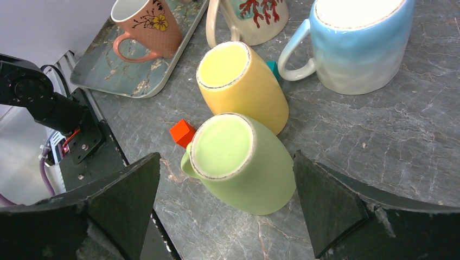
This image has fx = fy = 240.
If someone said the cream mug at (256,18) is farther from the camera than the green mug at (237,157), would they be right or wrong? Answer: right
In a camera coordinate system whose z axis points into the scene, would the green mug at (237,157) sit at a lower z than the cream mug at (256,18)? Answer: yes
